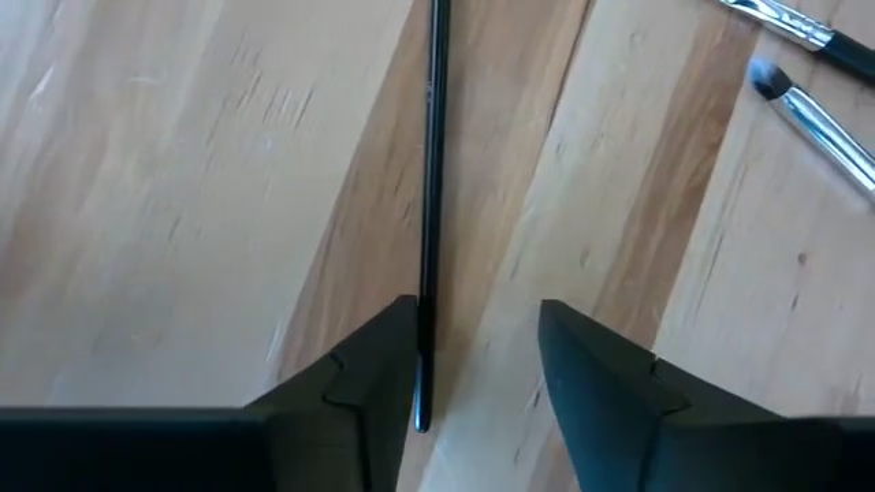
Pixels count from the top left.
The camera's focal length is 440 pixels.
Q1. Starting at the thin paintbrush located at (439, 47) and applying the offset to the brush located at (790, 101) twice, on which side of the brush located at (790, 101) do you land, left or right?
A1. Right

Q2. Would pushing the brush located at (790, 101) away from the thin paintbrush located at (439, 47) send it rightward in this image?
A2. Yes

